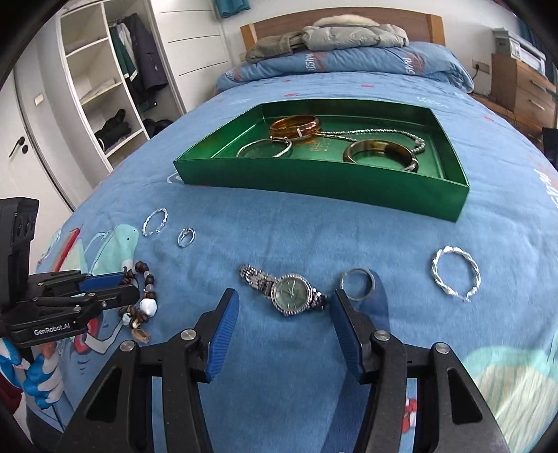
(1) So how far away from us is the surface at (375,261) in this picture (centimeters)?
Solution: It's roughly 12.5 cm from the lens.
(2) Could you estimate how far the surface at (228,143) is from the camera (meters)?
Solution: Close to 0.302 m.
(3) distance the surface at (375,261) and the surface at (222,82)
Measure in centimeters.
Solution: Around 146.8 cm.
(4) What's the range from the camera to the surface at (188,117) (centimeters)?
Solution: Looks like 66.8 cm.
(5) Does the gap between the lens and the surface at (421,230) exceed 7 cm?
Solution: Yes.
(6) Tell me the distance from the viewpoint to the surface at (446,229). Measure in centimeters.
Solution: Approximately 12.6 cm.
